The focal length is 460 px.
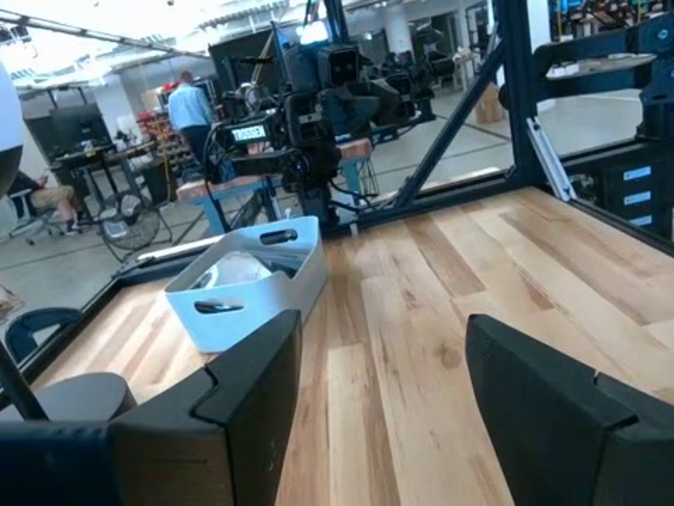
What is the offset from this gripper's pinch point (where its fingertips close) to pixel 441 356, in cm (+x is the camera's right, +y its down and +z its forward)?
(8.4, 7.6, 31.2)

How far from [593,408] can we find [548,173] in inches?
31.06

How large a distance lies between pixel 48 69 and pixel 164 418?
16.506 feet

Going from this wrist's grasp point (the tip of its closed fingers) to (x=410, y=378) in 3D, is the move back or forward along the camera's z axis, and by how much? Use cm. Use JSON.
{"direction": "forward", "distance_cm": 29.3}

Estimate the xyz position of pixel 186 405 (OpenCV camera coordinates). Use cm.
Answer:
(-2.1, 2.1, 6.4)

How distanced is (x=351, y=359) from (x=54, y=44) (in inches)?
186.86

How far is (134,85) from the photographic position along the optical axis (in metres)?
4.207

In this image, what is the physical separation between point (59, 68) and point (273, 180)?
428.0cm

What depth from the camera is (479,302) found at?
493mm

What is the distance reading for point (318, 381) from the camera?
437 mm

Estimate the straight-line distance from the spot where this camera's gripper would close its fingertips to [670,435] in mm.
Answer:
62

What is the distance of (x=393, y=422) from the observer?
359mm

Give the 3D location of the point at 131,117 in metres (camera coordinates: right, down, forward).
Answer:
(-1.915, -1.263, 4.298)

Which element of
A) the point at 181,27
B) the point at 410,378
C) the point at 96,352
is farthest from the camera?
the point at 181,27

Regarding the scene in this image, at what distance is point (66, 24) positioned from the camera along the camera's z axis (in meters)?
3.898

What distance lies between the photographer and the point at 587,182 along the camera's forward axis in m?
0.828

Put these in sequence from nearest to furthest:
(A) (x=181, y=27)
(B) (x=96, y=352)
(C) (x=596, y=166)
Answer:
(B) (x=96, y=352)
(C) (x=596, y=166)
(A) (x=181, y=27)

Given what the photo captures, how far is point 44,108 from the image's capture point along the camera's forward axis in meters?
4.178

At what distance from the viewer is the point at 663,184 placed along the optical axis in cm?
85.0

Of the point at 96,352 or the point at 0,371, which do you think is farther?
the point at 96,352

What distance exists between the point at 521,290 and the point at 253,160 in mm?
500

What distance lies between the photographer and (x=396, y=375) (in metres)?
0.412

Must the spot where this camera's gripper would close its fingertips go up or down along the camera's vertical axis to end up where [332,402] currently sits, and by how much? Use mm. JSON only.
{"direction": "down", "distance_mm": 113}

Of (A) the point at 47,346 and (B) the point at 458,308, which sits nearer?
(B) the point at 458,308

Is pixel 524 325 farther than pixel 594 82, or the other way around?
pixel 594 82

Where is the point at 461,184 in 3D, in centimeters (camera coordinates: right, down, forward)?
(24.0, -13.1, 87.1)

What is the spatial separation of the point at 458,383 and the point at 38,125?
15.516 ft
